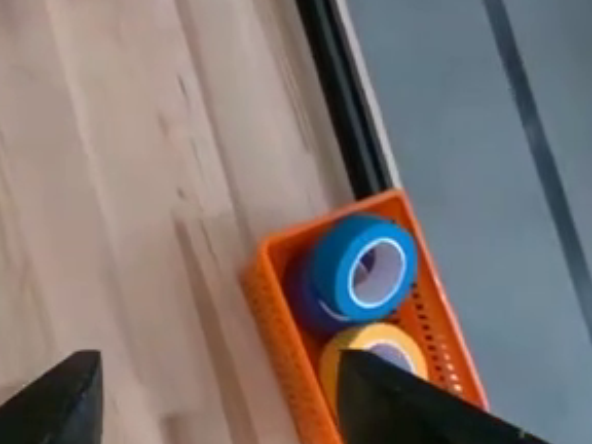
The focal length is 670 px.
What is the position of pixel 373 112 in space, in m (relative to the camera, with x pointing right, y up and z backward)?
(0.052, 0.078, -0.500)

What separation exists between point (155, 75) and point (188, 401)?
0.21 metres

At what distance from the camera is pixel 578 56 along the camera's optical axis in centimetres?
209.5

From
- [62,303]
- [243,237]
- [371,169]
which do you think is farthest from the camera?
[371,169]

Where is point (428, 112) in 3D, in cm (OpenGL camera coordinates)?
(31.2, 26.7, -174.2)

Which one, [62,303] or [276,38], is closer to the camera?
[62,303]

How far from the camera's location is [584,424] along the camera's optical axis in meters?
1.79

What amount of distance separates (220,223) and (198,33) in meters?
0.13

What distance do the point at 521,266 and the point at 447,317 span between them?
1.43 metres

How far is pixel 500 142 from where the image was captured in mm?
1850

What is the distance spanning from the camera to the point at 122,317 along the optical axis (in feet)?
1.26

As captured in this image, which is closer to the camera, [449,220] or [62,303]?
[62,303]

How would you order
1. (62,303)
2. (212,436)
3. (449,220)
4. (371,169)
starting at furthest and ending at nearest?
(449,220), (371,169), (212,436), (62,303)

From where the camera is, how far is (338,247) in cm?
40.0

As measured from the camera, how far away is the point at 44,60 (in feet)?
1.29

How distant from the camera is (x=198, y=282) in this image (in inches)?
16.34

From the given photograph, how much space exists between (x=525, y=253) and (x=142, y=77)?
5.063 feet

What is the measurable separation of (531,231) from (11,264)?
65.26 inches

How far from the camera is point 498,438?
7.8 cm

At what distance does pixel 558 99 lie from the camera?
6.583 feet

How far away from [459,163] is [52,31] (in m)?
1.46

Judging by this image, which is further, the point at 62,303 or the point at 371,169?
the point at 371,169

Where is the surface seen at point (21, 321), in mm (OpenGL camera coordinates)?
(-153, -56, -352)
